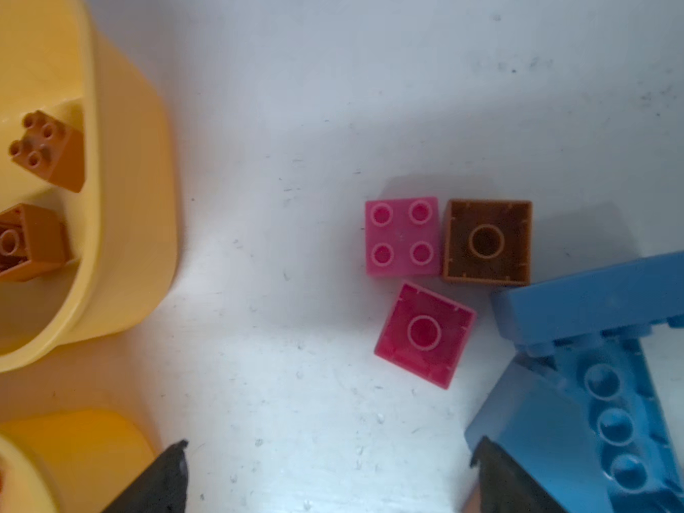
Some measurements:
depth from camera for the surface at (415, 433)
15.6 cm
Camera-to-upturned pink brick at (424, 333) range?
14.3 cm
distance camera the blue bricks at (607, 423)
13.6 cm
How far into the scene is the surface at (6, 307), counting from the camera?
20.4 cm
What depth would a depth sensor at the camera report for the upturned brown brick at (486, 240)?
14.6 cm
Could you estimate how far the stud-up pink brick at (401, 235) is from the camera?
15.0 cm
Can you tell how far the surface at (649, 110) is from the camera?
15.6 cm
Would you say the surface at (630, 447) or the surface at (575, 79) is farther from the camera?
The surface at (575, 79)
